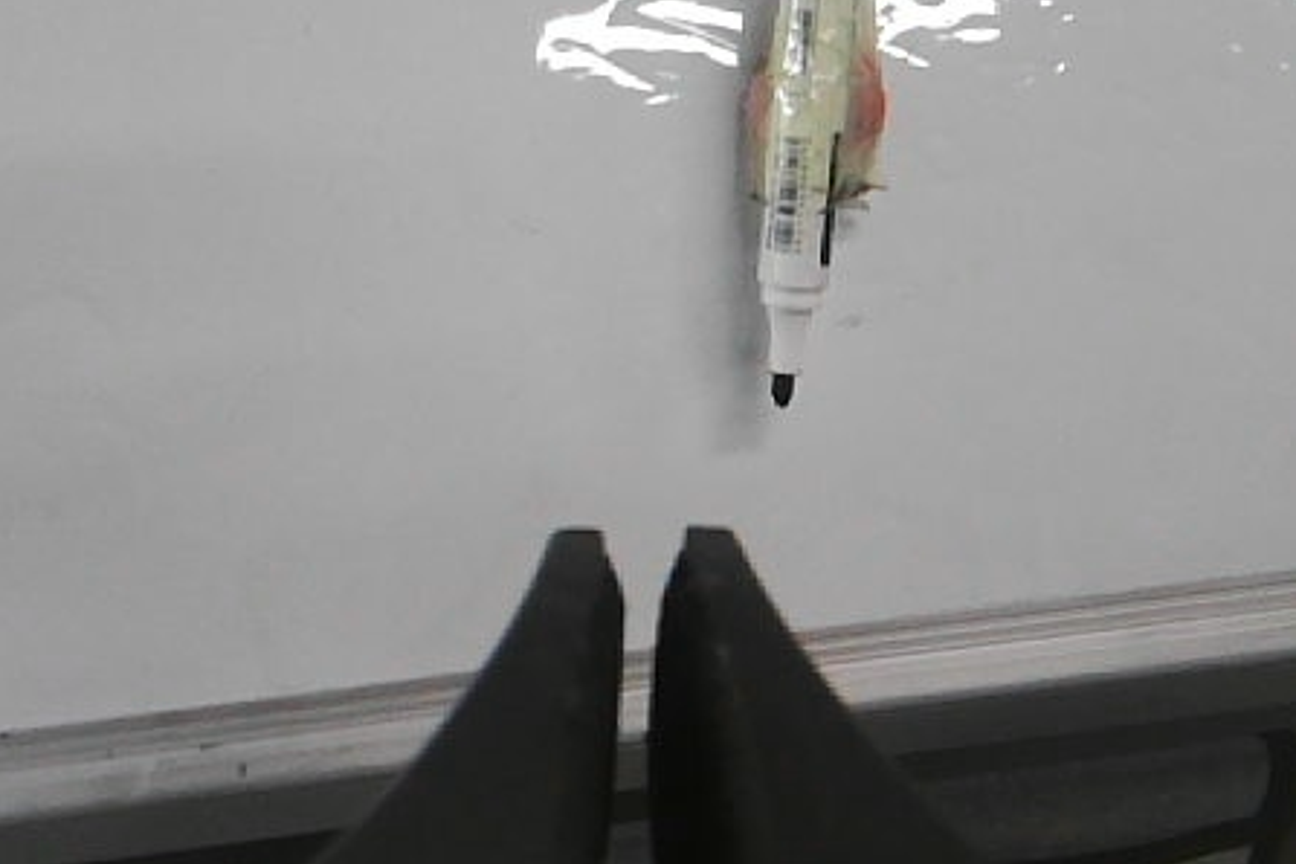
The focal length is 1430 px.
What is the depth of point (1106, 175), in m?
0.317
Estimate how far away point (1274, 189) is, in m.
0.322
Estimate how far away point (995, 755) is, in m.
0.402
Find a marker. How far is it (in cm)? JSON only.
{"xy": [810, 53], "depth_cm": 28.0}
